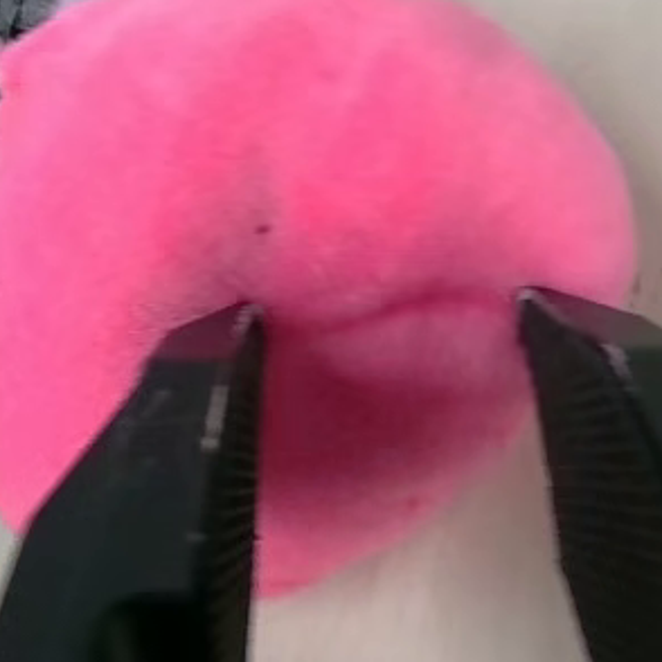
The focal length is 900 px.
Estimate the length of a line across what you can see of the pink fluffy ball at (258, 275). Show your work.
Physical size ≈ 8.2 cm
Endpoints: (35, 28), (454, 493)
Size in the image = √((454 − 35)² + (493 − 28)²) = 626 px
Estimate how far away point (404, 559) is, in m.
0.115
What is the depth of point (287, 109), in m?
0.094
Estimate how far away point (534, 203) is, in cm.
9.9
